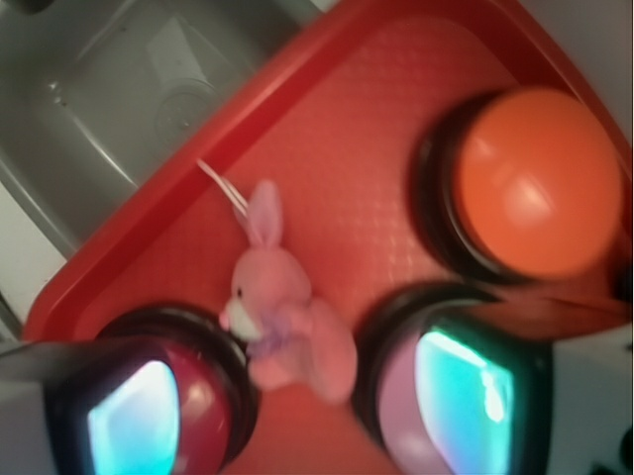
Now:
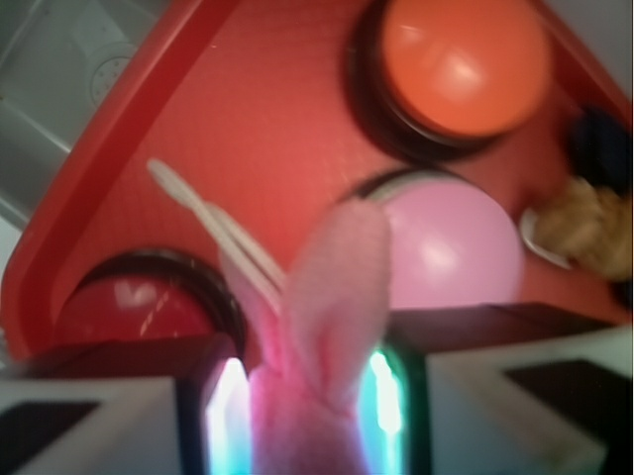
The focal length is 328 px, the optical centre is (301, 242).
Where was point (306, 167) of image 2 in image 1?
[356, 260]
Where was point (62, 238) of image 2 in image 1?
[99, 278]
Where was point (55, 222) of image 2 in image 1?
[97, 263]
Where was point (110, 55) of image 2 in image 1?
[182, 90]
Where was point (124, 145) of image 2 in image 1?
[181, 202]
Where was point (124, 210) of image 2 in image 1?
[166, 261]
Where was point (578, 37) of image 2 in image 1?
out of view
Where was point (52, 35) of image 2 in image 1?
[128, 54]
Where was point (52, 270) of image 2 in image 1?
[82, 304]
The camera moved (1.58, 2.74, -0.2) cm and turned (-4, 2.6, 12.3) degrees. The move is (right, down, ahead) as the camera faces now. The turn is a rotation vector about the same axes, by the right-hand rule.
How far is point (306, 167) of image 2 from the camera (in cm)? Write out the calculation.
Match in image 1: (356, 260)
Lens distortion: small
With the camera's turn undone = (356, 260) rotated by (4, -2.6, -12.3) degrees = (341, 227)
Shift in y = 227 - 167 = 60 px
Pixels from centre = 227 - 242 = -15 px
Depth = (focal length × move down - pixels from centre × move ahead) / shift = (328 × 2.74 - (-15) × (-0.2)) / 60 = (898.72 - 3) / 60 = 895.72 / 60 = 14.9 cm
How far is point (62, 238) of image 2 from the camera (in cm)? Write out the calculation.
Match in image 1: (99, 278)
Lens distortion: too large to triangulate
Depth ≈ 14.2 cm
